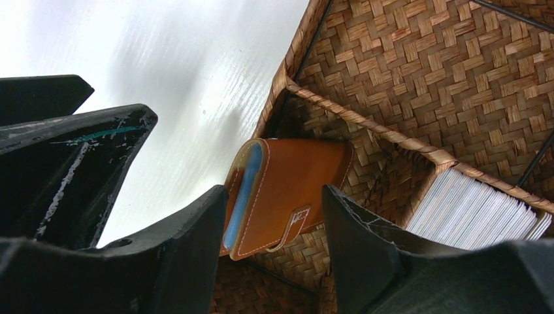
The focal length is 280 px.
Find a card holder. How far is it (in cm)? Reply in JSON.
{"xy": [294, 177], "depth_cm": 16.5}
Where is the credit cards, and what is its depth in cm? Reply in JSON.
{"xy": [470, 212], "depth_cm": 14.7}
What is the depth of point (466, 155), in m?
0.21
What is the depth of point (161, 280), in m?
0.07
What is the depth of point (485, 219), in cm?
14.6
